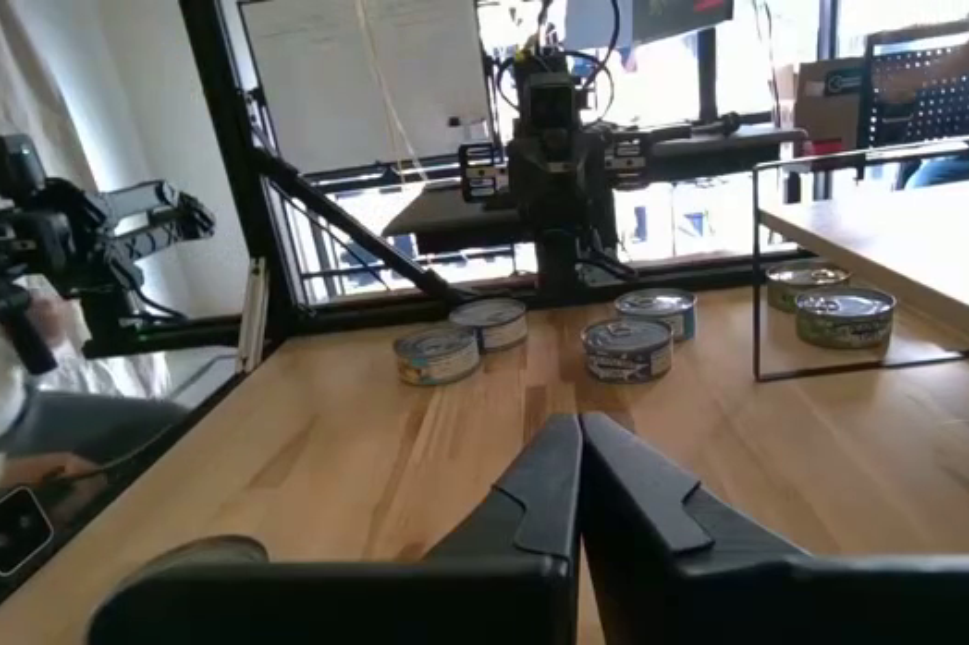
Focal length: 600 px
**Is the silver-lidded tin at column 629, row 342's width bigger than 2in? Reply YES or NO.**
YES

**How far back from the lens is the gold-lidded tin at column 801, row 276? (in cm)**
65.1cm

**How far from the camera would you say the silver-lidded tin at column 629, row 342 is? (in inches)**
21.8in

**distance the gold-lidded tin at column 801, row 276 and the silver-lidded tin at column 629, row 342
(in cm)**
23.7cm

